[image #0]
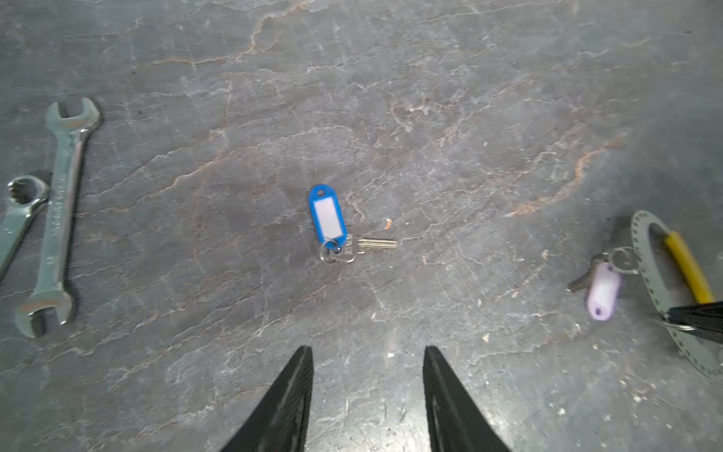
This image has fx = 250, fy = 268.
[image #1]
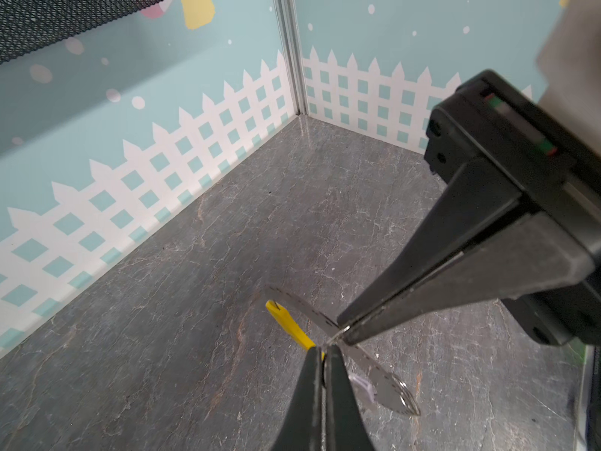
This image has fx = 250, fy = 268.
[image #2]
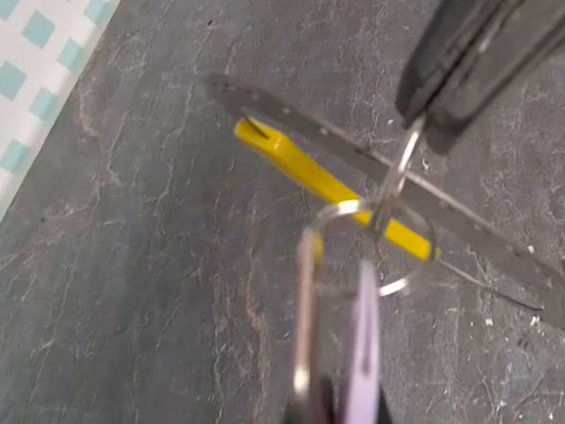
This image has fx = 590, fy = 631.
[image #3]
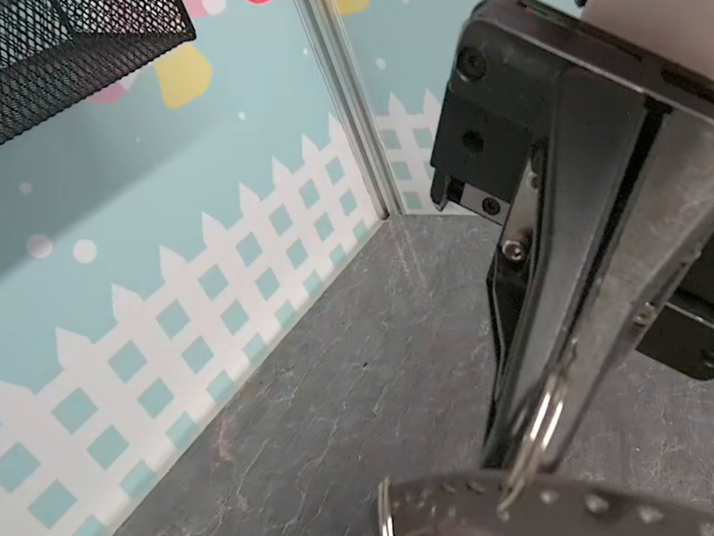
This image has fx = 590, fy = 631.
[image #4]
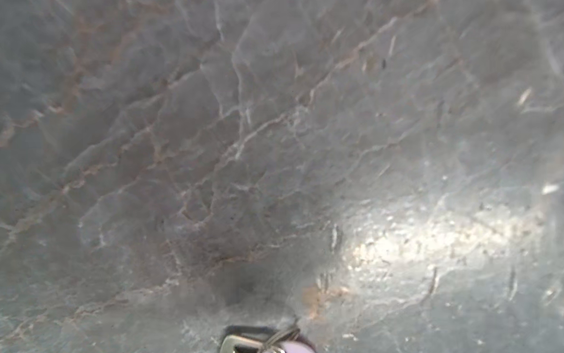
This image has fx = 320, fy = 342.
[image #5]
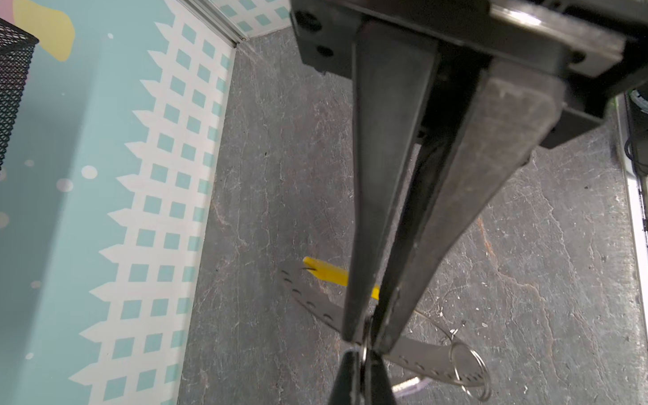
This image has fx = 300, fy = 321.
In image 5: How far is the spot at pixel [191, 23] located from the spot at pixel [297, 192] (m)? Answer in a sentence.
I get 0.453 m.
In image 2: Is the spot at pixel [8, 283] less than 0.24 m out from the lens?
no
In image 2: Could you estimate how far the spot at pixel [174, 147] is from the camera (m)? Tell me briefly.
Roughly 0.558 m from the viewpoint.
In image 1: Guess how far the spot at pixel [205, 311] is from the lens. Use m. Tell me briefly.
Around 0.435 m.
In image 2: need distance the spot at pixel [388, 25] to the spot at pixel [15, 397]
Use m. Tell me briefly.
approx 0.423 m
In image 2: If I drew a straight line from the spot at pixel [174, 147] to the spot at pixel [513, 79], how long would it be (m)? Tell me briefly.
roughly 0.500 m
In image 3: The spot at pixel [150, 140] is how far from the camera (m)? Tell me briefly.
0.669 m.
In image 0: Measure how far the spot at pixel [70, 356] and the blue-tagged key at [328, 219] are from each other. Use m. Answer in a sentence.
It comes to 0.175 m.
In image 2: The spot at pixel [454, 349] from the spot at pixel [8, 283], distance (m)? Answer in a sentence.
My estimate is 0.404 m.
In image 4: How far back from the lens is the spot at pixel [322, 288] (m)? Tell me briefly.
Around 0.107 m.
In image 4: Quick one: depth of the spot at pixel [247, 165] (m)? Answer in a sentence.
That's 0.095 m.
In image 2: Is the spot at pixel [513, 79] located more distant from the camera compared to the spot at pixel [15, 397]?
no
